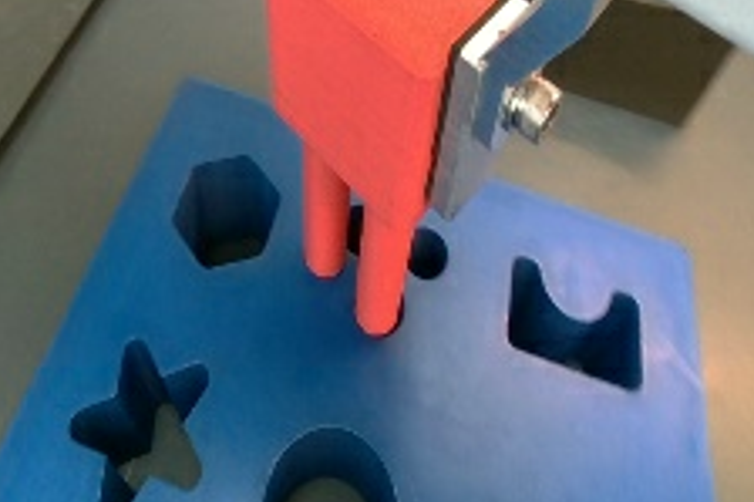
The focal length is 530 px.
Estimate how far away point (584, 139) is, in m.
0.31
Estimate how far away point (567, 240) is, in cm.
21.9
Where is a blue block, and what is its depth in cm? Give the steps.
Position in the image: (533, 419)
Edge pixels: (45, 360), (698, 360)
Span in the image = 698 - 45 = 653 px
Actual span ≈ 24.0 cm
Distance from the camera = focal length × actual span / span in the image = 530 × 24.0 / 653 = 19.5 cm
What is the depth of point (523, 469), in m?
0.18
